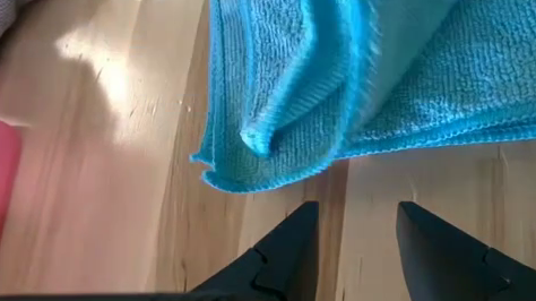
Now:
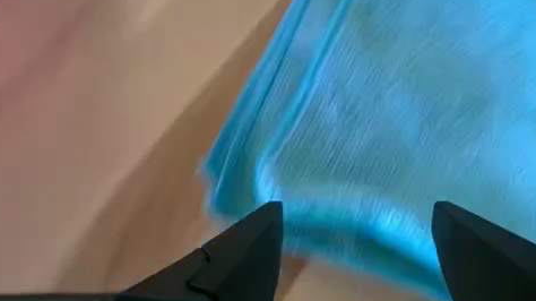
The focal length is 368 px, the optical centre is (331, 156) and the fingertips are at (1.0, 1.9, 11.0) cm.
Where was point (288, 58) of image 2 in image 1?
[226, 24]
